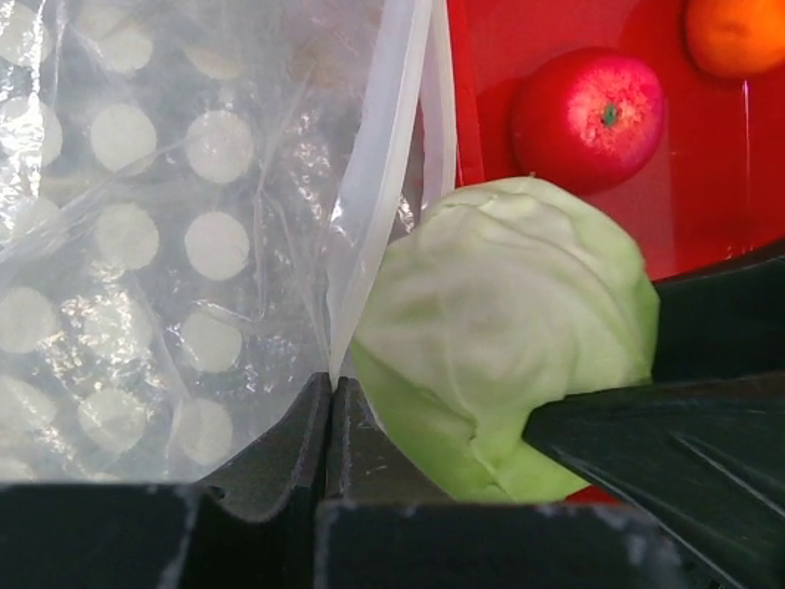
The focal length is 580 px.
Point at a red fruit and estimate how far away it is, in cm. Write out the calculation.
Position in the image: (588, 124)
Opposite edges: (512, 121), (663, 121)
Size in the image = 663 - 512 = 151 px
Real size ~ 7.4 cm
Depth = focal length * real size / size in the image = 580 * 7.4 / 151 = 28.4 cm
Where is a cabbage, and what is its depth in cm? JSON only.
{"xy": [515, 303], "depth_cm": 14.7}
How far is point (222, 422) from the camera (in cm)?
30.9
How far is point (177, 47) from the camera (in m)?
0.282
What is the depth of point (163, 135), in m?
0.285
